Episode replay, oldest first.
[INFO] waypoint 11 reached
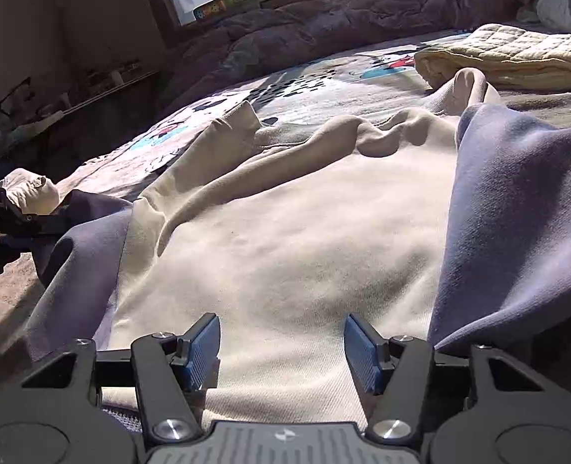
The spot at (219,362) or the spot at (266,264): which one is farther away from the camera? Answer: the spot at (266,264)
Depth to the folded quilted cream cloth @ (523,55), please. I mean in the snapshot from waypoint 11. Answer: approximately 336 mm
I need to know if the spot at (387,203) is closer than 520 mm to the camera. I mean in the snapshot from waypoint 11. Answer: yes
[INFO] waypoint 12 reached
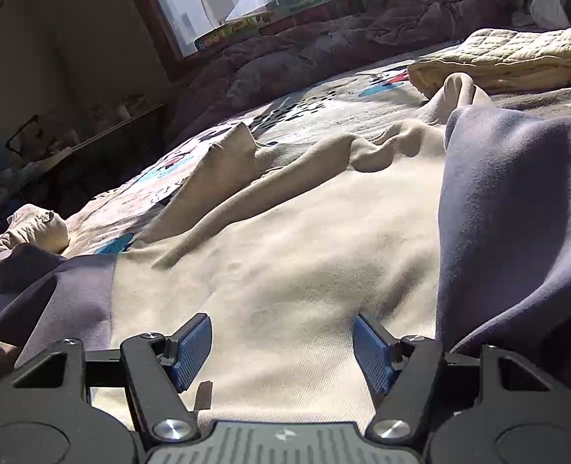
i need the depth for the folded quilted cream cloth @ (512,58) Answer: approximately 340 mm
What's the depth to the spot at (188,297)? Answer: approximately 226 mm
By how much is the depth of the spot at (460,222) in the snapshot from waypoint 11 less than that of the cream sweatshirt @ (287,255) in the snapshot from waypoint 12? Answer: 81 mm
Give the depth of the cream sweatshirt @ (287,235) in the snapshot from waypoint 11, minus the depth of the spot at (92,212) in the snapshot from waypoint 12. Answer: -530 mm
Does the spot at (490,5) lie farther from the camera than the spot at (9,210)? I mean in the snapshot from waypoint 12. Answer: no
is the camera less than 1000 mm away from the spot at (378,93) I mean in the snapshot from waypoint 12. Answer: yes
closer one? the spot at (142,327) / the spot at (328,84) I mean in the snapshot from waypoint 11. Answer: the spot at (142,327)
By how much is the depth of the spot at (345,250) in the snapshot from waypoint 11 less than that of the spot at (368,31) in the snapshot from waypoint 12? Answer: 1067 mm
